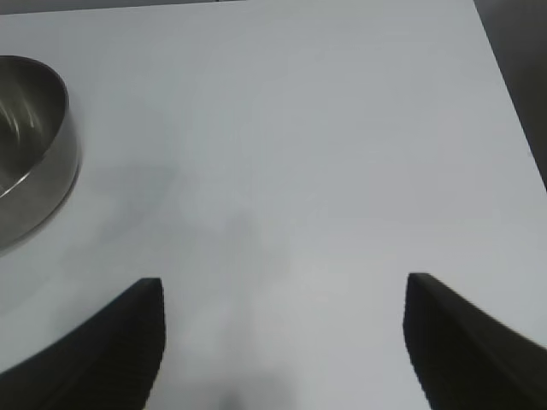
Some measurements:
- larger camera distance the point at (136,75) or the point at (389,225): point at (136,75)
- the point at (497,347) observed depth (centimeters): 8.1
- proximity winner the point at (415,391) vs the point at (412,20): point at (415,391)
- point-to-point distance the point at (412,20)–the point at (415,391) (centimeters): 43.8
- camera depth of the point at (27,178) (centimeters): 34.7
